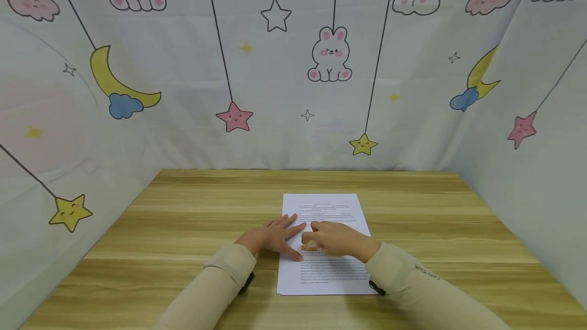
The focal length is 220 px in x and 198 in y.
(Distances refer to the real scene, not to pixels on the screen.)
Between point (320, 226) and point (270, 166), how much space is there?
36.3cm

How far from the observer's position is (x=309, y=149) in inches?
29.12

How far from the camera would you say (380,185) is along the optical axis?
2.331 feet

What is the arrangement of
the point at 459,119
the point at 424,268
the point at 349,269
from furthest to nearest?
the point at 459,119 → the point at 349,269 → the point at 424,268

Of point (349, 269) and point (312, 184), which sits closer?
point (349, 269)

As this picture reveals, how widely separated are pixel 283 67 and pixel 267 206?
41.6 cm

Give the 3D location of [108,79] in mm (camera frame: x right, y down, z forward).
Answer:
(-476, -239, 565)

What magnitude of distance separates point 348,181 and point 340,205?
132mm

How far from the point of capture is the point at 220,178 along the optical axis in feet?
2.406

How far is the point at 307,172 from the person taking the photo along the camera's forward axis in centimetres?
78.1

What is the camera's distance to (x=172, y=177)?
0.732m

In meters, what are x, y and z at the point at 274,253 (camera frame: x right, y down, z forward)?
(-0.051, 0.218, 0.497)

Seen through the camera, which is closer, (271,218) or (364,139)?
(271,218)

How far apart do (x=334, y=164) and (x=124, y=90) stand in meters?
0.653

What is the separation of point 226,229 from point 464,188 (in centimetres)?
70.8

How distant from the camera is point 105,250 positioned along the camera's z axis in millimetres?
505

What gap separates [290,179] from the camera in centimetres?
74.2

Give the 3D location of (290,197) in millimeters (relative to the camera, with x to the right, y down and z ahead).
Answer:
(-20, 106, 659)

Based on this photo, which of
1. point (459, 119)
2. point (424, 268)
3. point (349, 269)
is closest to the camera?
point (424, 268)

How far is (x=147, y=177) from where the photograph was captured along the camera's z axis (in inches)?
27.32

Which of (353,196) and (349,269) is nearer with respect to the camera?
(349,269)

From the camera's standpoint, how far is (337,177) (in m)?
0.758

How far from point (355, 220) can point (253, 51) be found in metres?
0.541
